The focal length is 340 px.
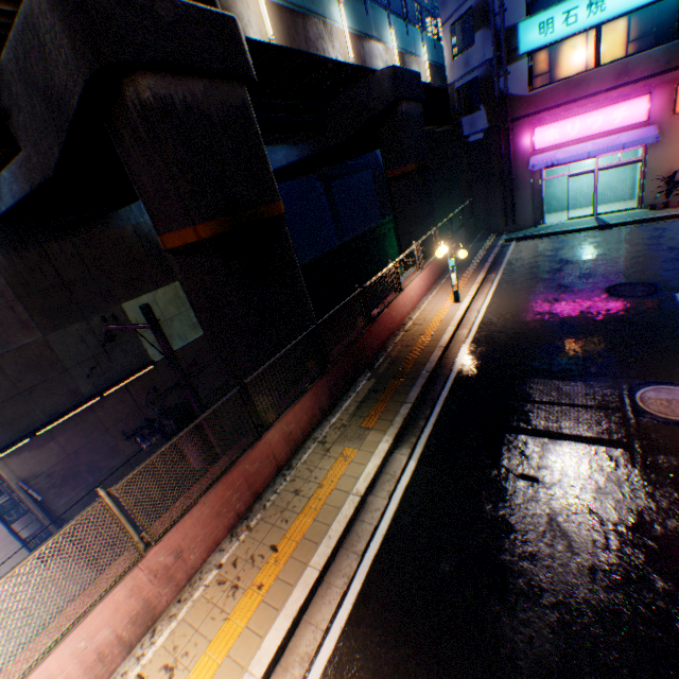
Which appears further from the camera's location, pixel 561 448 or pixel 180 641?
pixel 561 448

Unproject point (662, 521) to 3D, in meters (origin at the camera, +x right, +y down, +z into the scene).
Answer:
(4.47, 2.52, 4.70)

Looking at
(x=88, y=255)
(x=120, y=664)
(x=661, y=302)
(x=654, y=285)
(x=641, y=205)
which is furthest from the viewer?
(x=641, y=205)

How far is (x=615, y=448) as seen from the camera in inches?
232

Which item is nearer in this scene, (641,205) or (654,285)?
(654,285)

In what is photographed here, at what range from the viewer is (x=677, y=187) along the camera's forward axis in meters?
15.8

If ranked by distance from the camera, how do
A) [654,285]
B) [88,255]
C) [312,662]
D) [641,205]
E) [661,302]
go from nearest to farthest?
1. [312,662]
2. [661,302]
3. [654,285]
4. [88,255]
5. [641,205]

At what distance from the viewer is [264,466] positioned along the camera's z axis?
6832mm

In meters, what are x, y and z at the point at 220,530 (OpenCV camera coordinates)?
(-2.10, 3.36, 5.96)

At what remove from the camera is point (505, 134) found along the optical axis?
1842 cm

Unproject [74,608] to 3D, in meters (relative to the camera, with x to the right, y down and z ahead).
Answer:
(-3.51, 3.56, 4.50)

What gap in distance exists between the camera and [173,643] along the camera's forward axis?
475 centimetres

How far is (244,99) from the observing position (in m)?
8.38

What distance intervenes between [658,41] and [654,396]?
1801cm

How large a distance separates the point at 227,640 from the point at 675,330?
1129 cm

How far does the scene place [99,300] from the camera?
1416cm

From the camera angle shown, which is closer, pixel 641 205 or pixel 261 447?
pixel 261 447

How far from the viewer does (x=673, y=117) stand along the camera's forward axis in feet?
50.4

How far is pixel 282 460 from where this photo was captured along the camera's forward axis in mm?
7262

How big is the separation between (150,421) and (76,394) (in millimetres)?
5631

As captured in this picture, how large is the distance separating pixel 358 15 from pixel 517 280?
42.3 feet

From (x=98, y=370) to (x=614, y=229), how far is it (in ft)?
79.7

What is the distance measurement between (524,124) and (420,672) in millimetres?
22343
